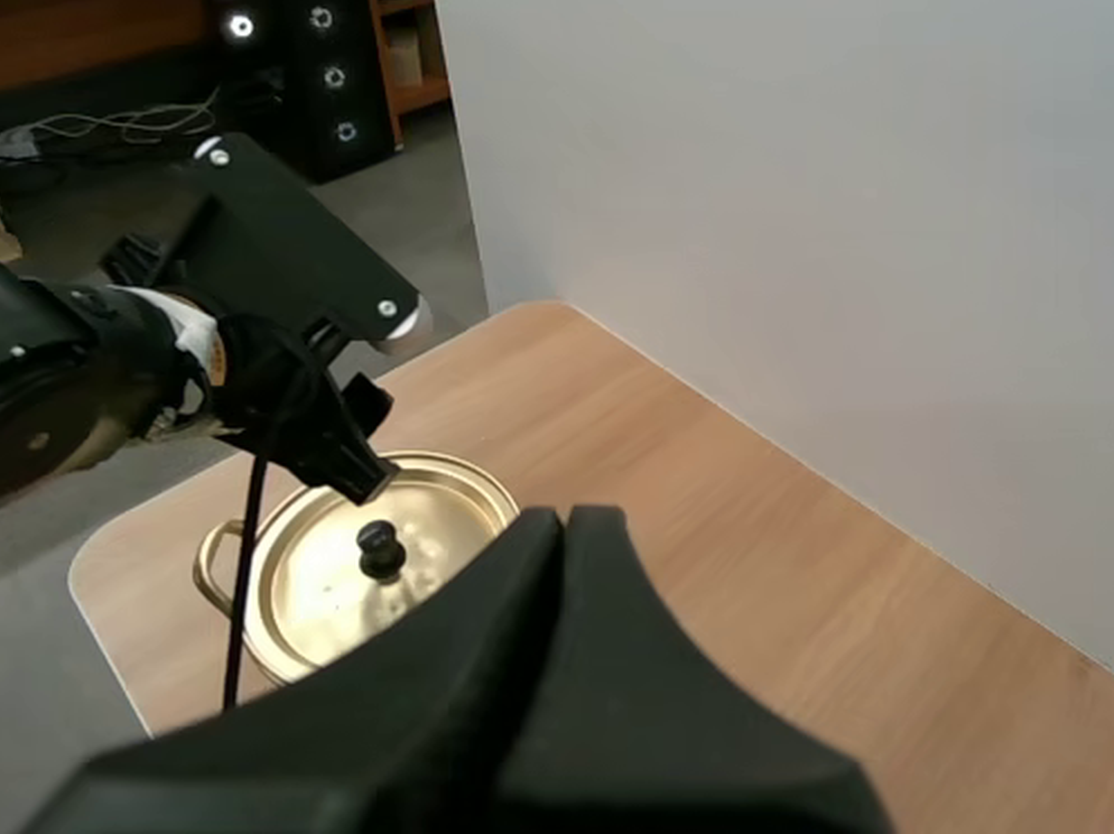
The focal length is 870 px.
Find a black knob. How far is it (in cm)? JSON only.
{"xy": [382, 554], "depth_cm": 50.4}
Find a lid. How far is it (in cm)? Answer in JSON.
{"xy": [341, 570], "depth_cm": 52.1}
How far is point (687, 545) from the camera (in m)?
0.62
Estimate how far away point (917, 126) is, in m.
0.47
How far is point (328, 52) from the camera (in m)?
2.20
